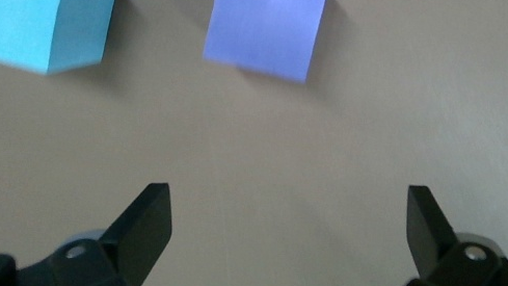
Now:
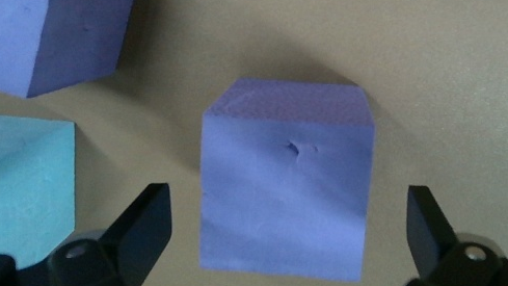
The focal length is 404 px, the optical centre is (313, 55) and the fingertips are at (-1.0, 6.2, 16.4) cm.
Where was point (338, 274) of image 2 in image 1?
[292, 72]
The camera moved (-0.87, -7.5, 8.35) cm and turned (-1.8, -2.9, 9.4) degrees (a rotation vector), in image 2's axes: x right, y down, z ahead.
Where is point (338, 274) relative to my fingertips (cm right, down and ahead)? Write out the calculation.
In image 1: (292, 72)
Lens distortion: small
Corrected for the turn = (292, 72) rotated by (1.8, 2.9, -9.4) degrees = (314, 61)
Shift in y = 61 − 274 = -213 px
Pixels from centre = 61 − 55 = 6 px
Depth = (focal length × move down − pixels from centre × move ahead) ÷ shift = (404 × (-7.5) − 6 × 8.35) ÷ (-213) = (-3030 − 50.1) ÷ (-213) = -3080.1 ÷ (-213) = 14.5 cm
Right of the camera = (x − centre x) × depth ÷ focal length = (338 − 313) × 14.5 ÷ 404 = 0.9 cm
Down from the camera = (y − centre y) × depth ÷ focal length = (274 − 55) × 14.5 ÷ 404 = 7.9 cm
Offset = (right, down, depth) − fingertips = (0.9, 7.9, 14.5) − (-1.0, 6.2, 16.4) = (1.9, 1.7, -1.9) cm
Between the fingers? maybe
